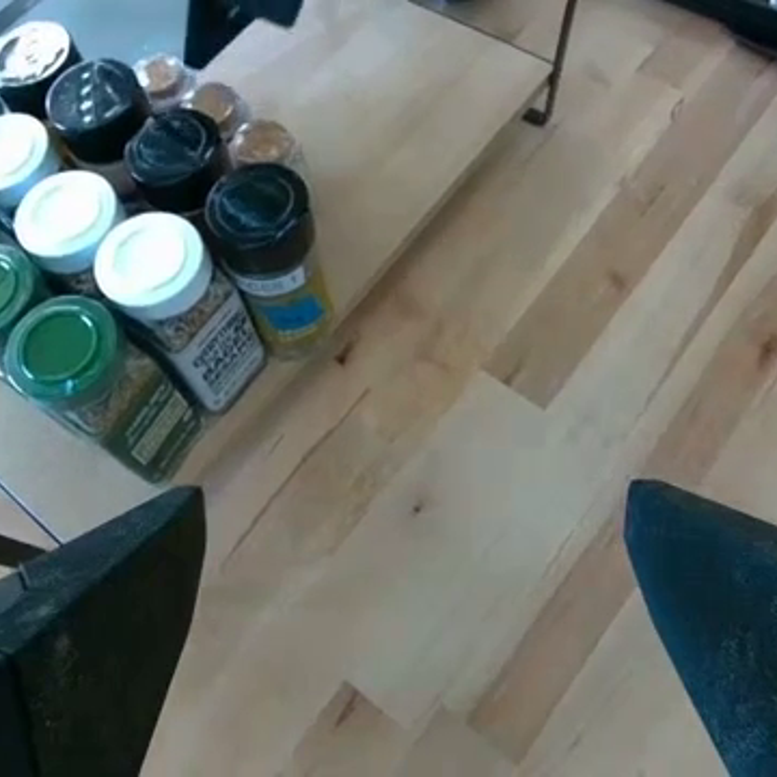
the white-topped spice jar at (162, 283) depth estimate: 10.7 inches
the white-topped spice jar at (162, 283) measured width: 1.5 inches
